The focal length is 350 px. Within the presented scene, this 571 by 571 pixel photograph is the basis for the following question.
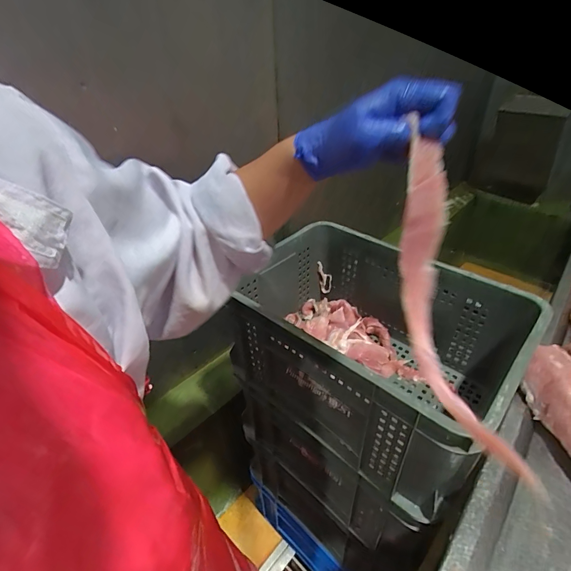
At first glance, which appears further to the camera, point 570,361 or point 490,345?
point 490,345

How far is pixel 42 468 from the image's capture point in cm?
18.1

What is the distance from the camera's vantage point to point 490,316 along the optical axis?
68.8cm

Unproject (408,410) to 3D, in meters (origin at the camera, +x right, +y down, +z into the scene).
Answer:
(0.159, 0.161, 0.447)

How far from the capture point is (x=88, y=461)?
20.5cm

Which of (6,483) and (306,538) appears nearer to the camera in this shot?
(6,483)

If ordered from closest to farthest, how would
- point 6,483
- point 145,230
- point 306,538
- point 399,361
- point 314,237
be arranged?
point 6,483 < point 145,230 < point 399,361 < point 314,237 < point 306,538

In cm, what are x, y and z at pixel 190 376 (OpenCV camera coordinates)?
(-28.6, 27.5, 104.2)

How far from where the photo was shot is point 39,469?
179mm

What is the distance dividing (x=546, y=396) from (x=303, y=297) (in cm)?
54.8

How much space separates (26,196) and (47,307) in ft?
0.20

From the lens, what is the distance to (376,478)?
0.59m

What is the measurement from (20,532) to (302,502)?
0.87 meters

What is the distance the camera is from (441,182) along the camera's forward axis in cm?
29.2

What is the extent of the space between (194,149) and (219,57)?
0.22 metres

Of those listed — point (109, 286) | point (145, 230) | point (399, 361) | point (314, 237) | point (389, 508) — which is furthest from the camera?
point (314, 237)

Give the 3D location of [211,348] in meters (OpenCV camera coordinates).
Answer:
(-0.220, 0.188, 1.036)

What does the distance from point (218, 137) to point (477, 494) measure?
869 mm

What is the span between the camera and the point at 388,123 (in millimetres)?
275

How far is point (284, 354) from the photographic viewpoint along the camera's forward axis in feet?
2.10

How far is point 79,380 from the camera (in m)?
0.21

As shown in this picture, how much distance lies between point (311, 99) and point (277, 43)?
220 millimetres
